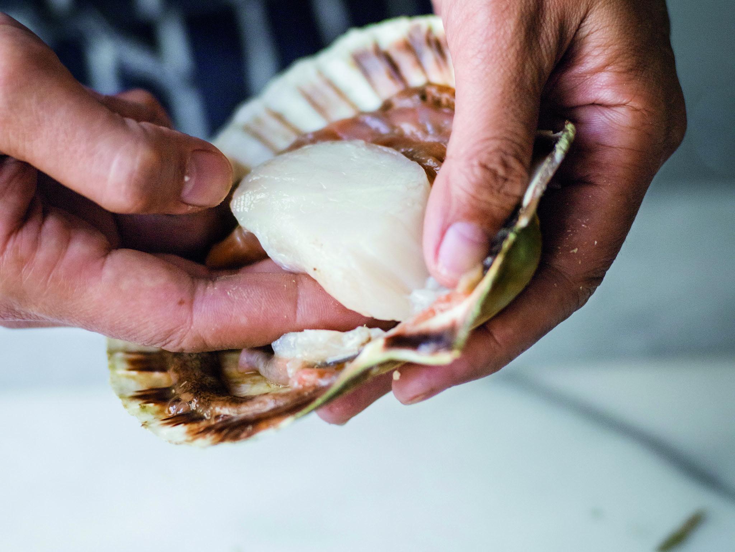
Along whichever side is longest, how long is the scallop at pixel (336, 244)? Give it in m. -> 0.117 metres
how far away is the scallop at pixel (336, 244) from the camera in this shot
Give it in m. -> 0.236 metres
